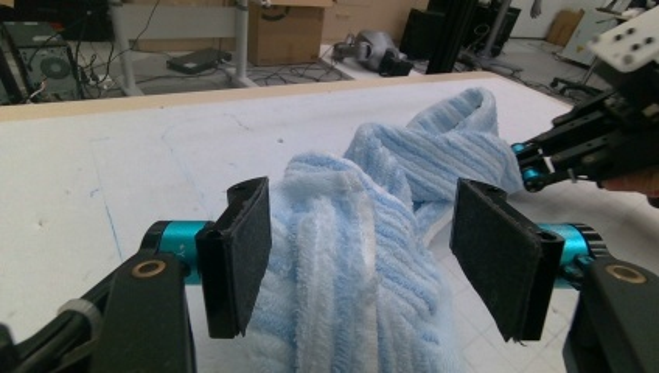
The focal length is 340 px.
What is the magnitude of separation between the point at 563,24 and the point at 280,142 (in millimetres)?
5280

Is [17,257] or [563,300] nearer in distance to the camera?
[17,257]

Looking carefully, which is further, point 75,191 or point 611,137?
point 611,137

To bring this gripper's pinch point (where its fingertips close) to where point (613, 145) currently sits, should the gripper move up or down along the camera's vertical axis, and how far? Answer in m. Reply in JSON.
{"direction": "up", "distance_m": 0.038}

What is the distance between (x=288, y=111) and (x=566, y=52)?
4669 millimetres

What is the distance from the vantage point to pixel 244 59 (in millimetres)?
1903

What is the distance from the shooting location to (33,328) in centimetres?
14.7

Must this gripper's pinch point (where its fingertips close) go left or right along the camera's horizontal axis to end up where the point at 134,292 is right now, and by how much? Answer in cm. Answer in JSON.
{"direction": "left", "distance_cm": 4.3}

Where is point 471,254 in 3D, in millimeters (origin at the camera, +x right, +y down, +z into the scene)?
(38, 18, 89)

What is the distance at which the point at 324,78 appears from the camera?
2334 mm

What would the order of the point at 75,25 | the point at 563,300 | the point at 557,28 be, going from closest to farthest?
the point at 563,300
the point at 75,25
the point at 557,28

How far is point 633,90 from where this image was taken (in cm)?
22.3

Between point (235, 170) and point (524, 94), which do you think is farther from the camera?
point (524, 94)

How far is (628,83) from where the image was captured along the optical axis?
0.724ft

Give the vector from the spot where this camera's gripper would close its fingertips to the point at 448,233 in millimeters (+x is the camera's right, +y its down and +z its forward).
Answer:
(76, 27, 131)

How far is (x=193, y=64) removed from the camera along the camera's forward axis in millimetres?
2041

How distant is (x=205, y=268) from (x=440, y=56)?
1591mm

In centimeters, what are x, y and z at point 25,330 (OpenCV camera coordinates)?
(-13.2, 6.2, 14.5)

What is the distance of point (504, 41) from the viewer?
354.3cm

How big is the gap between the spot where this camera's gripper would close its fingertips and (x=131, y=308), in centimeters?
7.4

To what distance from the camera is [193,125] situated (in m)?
0.31

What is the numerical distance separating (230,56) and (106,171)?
219.5 centimetres

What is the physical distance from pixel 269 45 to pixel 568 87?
286.2 cm

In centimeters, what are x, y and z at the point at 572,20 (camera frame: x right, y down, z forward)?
(298.0, -203.3, 410.3)

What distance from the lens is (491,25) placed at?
129.96 inches

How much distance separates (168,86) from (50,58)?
0.65 metres

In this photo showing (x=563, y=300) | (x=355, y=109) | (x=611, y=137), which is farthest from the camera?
(x=355, y=109)
